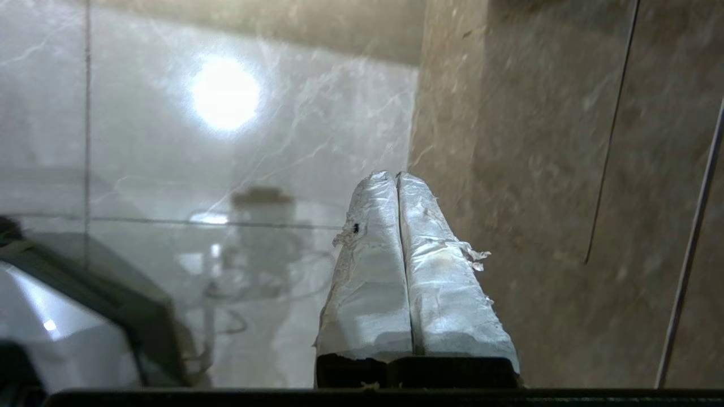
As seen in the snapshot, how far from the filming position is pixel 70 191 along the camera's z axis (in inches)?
23.27

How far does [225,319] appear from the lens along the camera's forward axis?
71.2 cm

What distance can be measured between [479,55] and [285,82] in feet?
1.109

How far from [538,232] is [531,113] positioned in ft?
0.492

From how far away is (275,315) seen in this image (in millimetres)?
742

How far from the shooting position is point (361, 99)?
0.716m

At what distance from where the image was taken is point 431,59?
69.5 cm

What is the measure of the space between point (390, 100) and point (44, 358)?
0.649 metres

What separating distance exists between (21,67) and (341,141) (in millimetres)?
504

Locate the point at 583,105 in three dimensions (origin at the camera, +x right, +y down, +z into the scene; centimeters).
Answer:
(24.2, -10.7, 39.3)

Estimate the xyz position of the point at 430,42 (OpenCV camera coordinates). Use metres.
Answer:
(0.134, -0.312, 0.703)

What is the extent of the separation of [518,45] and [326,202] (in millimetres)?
422

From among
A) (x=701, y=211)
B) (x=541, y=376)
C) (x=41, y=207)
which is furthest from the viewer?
(x=41, y=207)

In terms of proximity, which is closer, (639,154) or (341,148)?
(639,154)

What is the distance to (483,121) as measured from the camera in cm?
54.8

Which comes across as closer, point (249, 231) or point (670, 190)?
point (670, 190)

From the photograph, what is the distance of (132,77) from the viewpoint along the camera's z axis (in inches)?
23.37

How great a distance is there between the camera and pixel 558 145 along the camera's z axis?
422 millimetres

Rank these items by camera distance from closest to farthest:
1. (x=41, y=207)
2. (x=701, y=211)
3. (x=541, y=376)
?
(x=701, y=211) → (x=541, y=376) → (x=41, y=207)

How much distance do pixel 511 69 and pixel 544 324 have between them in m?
0.336

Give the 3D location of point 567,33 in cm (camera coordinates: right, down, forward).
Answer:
(23.9, -19.7, 41.6)

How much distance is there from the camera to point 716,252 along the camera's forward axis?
275 mm

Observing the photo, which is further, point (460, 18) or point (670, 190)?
point (460, 18)
